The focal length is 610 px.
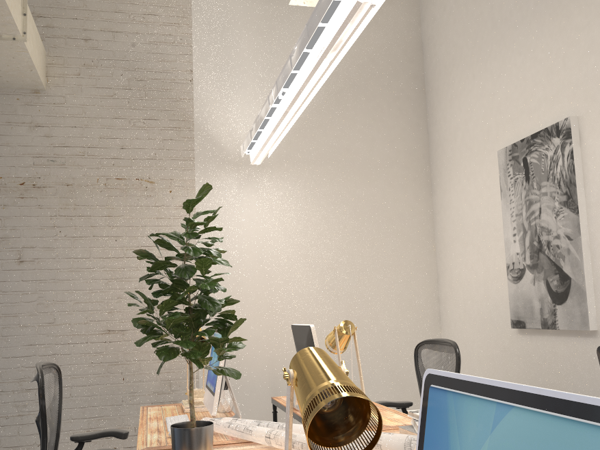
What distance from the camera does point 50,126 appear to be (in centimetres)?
447

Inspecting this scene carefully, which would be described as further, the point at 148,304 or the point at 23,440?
the point at 23,440

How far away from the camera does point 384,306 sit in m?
4.89

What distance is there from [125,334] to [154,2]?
2.58 m

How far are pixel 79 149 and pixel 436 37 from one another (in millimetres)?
2987

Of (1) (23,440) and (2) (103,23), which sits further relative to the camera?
(2) (103,23)

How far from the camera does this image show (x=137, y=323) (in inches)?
89.0

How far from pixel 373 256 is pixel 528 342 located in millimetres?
1472

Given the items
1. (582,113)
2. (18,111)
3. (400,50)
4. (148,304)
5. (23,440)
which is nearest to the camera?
(148,304)

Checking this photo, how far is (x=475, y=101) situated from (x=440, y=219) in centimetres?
100

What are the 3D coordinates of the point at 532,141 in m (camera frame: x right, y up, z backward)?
(1.42, 0.51, -3.73)

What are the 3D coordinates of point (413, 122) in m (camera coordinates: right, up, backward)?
(0.97, 0.88, -5.20)

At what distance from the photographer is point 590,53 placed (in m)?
3.32

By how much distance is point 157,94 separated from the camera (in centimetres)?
470

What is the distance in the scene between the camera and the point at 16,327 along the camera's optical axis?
421cm

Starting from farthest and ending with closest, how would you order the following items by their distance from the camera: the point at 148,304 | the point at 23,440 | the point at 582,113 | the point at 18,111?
the point at 18,111 → the point at 23,440 → the point at 582,113 → the point at 148,304

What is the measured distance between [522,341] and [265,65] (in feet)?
9.41

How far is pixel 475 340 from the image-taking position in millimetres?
4445

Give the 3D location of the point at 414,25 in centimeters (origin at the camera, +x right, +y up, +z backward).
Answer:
(99, 173, -534)

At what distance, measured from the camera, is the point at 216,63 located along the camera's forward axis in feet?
15.9

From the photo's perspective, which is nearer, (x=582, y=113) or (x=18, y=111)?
(x=582, y=113)

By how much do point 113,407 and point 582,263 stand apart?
3.22 m

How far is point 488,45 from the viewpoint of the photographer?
4.30 metres
